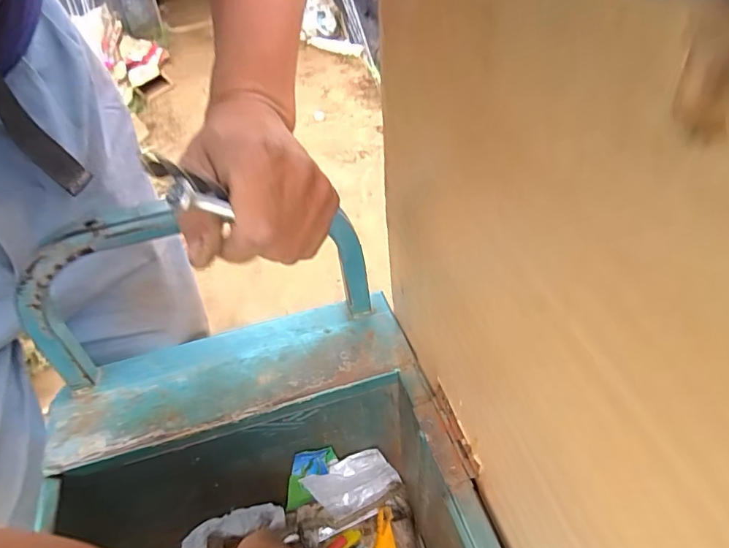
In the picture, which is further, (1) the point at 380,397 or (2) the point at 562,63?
(1) the point at 380,397

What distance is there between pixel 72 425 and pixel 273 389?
0.165 metres

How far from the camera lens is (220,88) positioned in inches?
13.69

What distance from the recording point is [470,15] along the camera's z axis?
0.186 metres

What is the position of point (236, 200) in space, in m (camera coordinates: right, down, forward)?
(-0.069, -0.038, 0.275)

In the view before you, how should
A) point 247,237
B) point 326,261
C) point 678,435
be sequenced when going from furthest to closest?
point 326,261, point 247,237, point 678,435

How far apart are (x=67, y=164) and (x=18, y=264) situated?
101 mm

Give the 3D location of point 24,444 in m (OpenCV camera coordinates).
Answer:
(-0.328, 0.167, 0.470)

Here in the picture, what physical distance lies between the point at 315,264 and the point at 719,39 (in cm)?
159.6

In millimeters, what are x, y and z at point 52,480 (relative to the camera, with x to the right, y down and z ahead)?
(-236, 158, 366)

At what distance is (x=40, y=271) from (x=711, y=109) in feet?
1.261

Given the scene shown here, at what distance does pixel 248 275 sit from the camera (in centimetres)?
169.4

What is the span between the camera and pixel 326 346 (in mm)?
440

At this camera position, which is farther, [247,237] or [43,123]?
[43,123]

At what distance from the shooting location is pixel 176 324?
690 millimetres

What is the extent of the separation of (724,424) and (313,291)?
156.8 centimetres

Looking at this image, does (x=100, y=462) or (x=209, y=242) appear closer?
(x=209, y=242)

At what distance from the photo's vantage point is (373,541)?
2.013 feet

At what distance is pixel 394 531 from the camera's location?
0.592 m

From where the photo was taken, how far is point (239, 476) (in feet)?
1.827

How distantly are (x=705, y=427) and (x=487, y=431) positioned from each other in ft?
0.591

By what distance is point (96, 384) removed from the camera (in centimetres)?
42.7

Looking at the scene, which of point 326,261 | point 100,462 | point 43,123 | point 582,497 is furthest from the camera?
point 326,261
